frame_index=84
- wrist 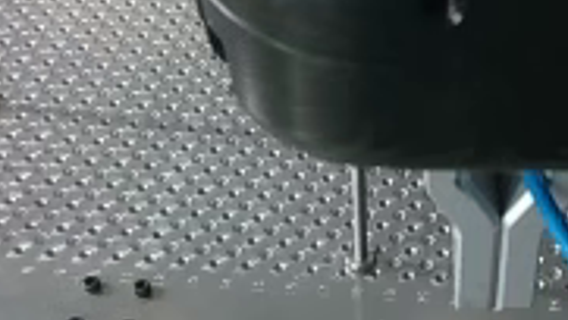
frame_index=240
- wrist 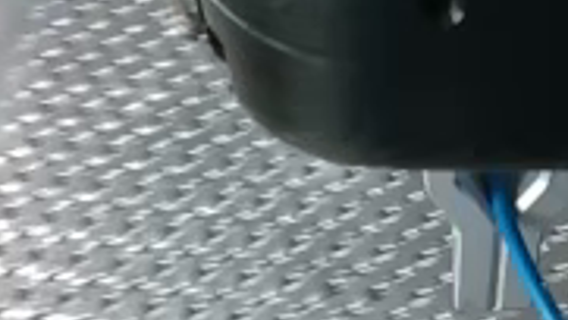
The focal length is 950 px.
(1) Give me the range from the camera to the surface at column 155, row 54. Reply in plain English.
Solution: I'd say 51.7cm.
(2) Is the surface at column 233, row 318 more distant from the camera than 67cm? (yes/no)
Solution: No
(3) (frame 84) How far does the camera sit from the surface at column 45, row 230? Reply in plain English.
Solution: 62.9cm from the camera.
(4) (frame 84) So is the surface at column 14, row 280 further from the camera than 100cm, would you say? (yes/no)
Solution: No
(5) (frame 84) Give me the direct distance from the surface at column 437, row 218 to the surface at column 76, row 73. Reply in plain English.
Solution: 29.8cm or so.
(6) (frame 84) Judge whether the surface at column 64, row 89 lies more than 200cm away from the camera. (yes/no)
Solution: No
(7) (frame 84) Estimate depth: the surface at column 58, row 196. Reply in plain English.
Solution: 65.0cm from the camera.
